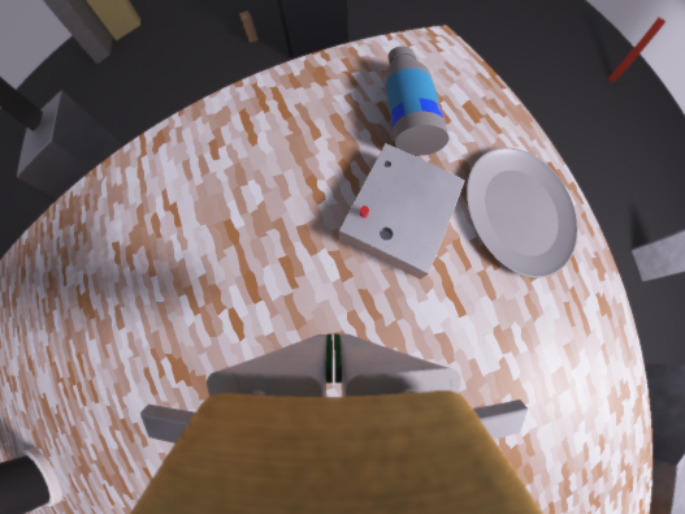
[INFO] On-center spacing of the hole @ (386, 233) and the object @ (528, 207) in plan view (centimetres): 15 centimeters
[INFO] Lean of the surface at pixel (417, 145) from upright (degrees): 0 deg
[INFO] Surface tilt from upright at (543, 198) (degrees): 89 deg
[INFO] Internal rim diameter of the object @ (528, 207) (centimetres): 13 centimeters
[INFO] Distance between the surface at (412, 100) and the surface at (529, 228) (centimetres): 16 centimeters
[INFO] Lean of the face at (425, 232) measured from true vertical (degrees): 90 deg
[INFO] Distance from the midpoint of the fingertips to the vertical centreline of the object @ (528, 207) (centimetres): 21 centimeters
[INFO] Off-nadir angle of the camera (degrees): 13 deg
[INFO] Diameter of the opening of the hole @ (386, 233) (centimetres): 1 centimeter
